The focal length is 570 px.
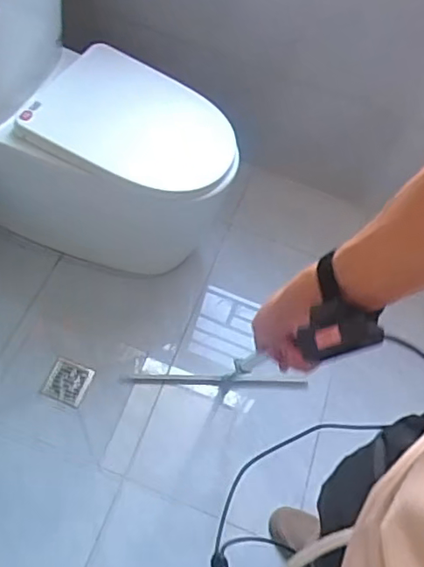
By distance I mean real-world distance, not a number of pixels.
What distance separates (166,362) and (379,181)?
110.2 cm

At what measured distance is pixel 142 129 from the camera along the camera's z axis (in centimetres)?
144.9

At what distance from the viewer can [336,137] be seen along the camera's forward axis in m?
1.989

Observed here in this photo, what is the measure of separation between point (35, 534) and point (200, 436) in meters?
0.429

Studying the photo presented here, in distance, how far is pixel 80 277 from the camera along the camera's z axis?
1.551 m

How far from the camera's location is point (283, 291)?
0.573 metres

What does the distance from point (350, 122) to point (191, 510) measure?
132.4 centimetres

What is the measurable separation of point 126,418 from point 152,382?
0.108 meters

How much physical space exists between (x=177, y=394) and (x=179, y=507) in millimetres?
262

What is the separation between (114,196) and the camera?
1.525m

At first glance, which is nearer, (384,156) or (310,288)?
(310,288)

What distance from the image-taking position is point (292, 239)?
1873mm

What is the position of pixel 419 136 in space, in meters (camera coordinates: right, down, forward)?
(0.709, -0.505, 1.940)

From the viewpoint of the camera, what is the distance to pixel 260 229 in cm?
181.5

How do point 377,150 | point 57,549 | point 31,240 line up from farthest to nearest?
point 377,150
point 31,240
point 57,549

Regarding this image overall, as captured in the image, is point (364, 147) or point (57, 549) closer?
point (57, 549)

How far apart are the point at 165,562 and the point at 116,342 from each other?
1.740 ft

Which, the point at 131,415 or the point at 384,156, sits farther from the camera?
the point at 384,156

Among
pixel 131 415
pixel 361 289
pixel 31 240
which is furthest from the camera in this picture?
pixel 31 240

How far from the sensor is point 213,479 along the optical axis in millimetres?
1371

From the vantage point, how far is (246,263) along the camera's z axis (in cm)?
178.0

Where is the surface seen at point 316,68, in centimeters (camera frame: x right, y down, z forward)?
(32.1, -66.2, 172.1)

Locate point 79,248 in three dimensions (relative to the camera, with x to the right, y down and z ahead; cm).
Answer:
(-38.2, -10.3, 162.1)
